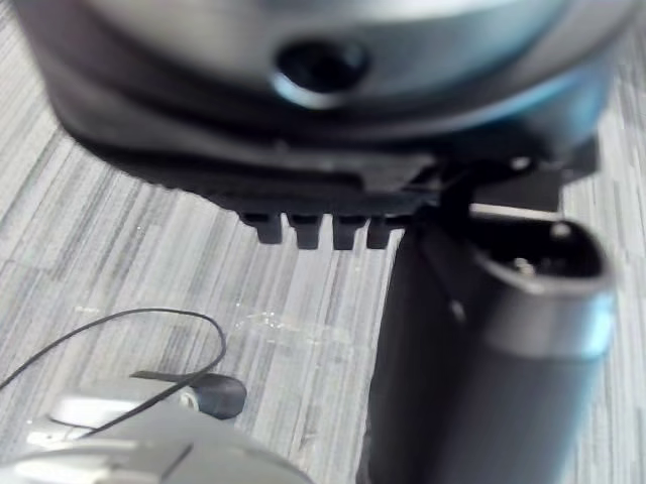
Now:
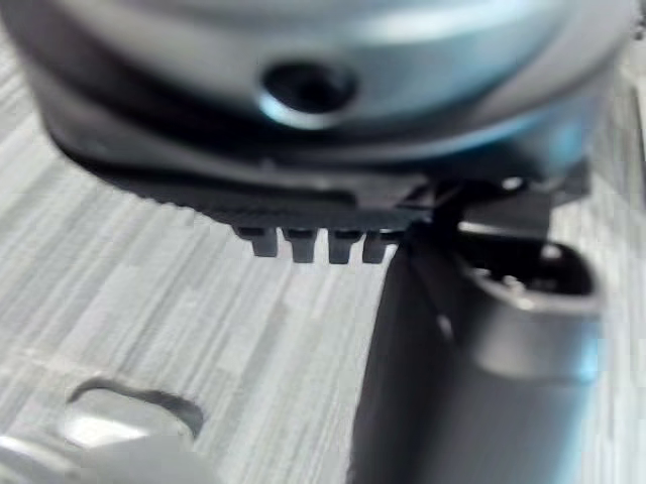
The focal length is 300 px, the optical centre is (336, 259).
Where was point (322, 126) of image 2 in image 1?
moved
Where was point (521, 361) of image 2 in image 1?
moved
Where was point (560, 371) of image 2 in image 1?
moved
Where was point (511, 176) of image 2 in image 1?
moved
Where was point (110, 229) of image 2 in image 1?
hidden
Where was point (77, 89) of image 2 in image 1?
moved
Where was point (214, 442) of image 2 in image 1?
hidden
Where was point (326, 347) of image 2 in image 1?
hidden
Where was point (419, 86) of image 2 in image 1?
moved
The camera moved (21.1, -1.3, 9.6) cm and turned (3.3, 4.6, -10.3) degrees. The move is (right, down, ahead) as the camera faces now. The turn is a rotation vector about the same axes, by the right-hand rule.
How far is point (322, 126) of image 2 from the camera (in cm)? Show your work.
Same point in image 1: it moved, so can't triangulate
Estimated depth ~ 4.7 cm
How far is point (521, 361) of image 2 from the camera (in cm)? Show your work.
Same point in image 1: it moved, so can't triangulate
Estimated depth ~ 4.0 cm
